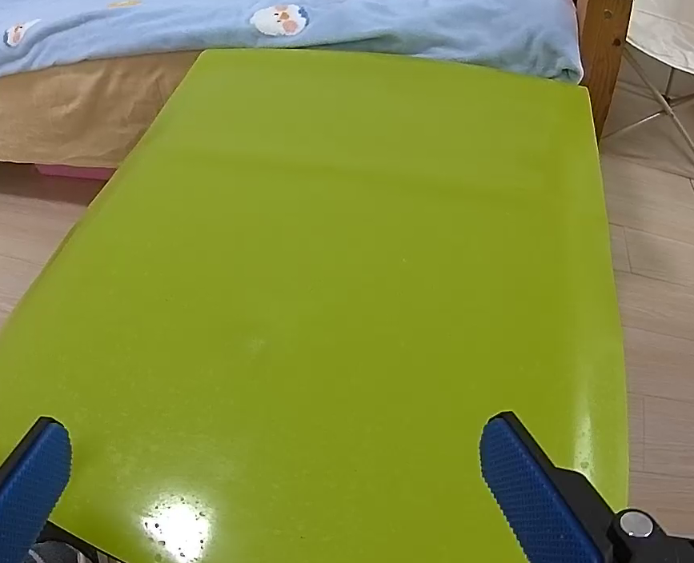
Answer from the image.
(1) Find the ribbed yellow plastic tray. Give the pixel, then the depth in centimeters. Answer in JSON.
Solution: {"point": null, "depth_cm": null}
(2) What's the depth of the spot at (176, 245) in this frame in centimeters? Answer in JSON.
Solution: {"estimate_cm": 36.8}
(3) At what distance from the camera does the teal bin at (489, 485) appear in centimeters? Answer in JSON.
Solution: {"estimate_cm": null}
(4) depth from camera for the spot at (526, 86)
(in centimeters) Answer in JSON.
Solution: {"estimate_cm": 51.8}
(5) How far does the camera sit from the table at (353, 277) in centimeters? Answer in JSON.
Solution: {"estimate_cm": 34.3}
